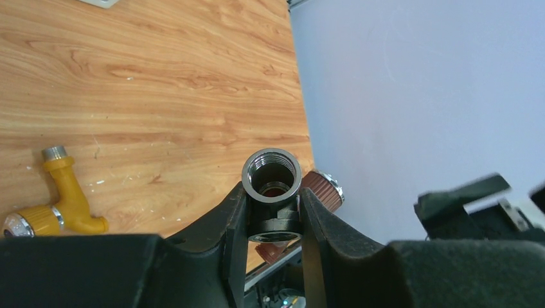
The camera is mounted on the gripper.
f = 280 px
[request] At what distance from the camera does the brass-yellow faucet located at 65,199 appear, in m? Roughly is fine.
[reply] 0.29
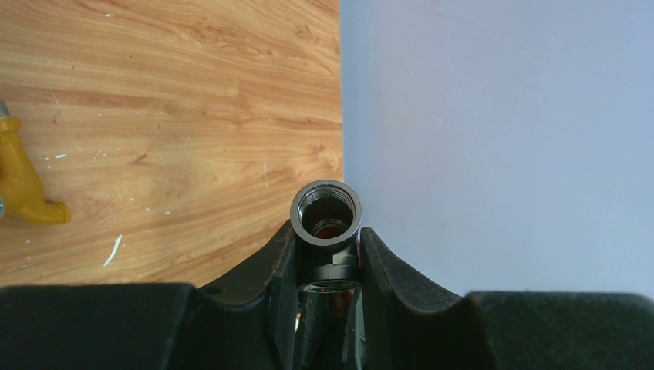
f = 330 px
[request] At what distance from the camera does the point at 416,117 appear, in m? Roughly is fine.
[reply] 0.80
